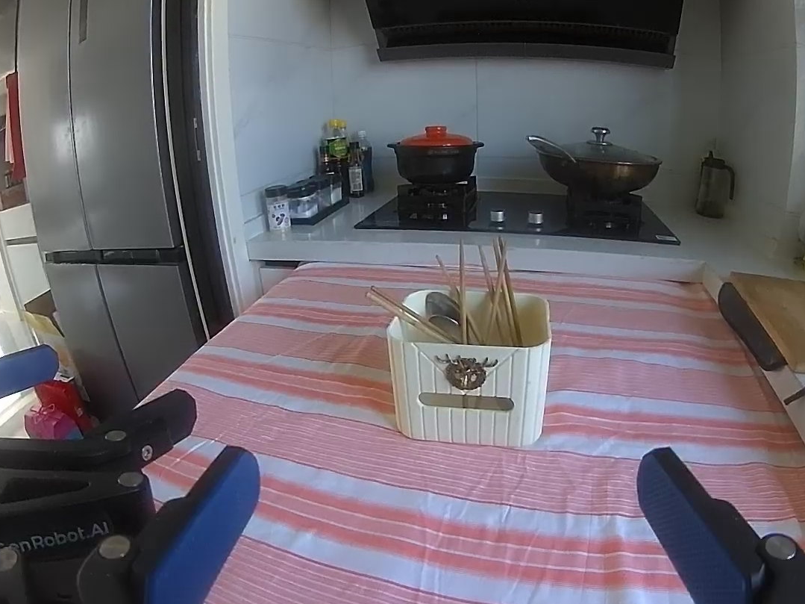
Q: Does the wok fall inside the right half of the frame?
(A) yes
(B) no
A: (A) yes
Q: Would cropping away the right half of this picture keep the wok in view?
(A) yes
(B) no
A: (B) no
